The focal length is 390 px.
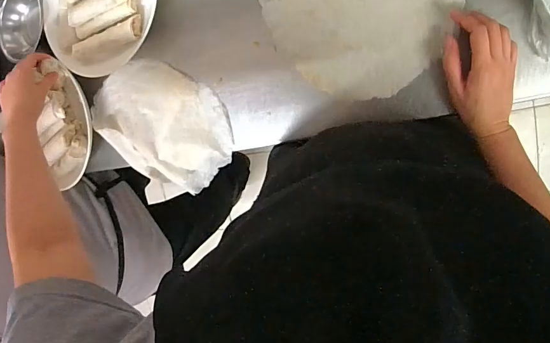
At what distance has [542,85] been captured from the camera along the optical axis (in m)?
0.393

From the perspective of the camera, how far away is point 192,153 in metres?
0.575

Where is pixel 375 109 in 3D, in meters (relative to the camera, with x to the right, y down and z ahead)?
(0.127, -0.074, 0.474)

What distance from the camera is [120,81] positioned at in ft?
1.877

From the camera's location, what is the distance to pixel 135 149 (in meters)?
0.599

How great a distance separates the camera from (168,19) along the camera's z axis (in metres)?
0.520

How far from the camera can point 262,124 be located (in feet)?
1.738

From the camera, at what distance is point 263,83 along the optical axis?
511 millimetres

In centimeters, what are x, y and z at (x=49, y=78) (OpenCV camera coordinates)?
(-35.4, -14.4, 53.1)

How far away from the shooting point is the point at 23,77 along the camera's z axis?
0.476 m

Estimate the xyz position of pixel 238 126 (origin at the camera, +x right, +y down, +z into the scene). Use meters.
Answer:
(-0.050, -0.062, 0.542)

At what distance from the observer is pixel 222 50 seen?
0.511 meters
